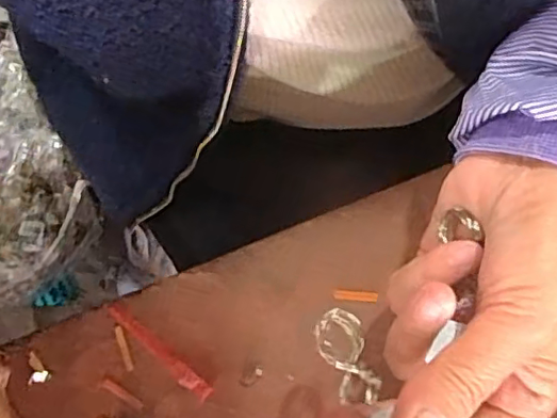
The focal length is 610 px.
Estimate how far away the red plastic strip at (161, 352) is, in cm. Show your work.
Opposite edges: (109, 308), (208, 397)
Real size ≈ 6.6 cm
Size in the image = √((208 - 109)² + (397 - 308)²) = 133 px
Depth = focal length · real size / size in the image = 610 · 6.6 / 133 = 30.3 cm
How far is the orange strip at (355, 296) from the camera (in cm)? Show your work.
Opposite edges: (333, 294), (378, 298)
Real size ≈ 2.3 cm
Size in the image = √((378 - 333)² + (298 - 294)²) = 45 px
Depth = focal length · real size / size in the image = 610 · 2.3 / 45 = 31.2 cm
